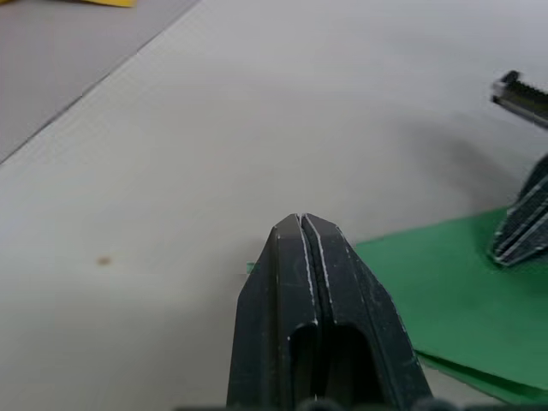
- lens-to-point (473, 256) distance: 0.125 m
- point (398, 330) / point (473, 368) distance: 0.059 m
- lens-to-point (23, 156) distance: 0.163 m
- how much farther point (503, 385) is than point (303, 299): 0.035 m
- point (97, 92) depth from viewpoint: 0.203 m
- point (473, 368) z distance from camera: 0.098 m
- sensor-to-point (398, 330) distance: 0.060 m
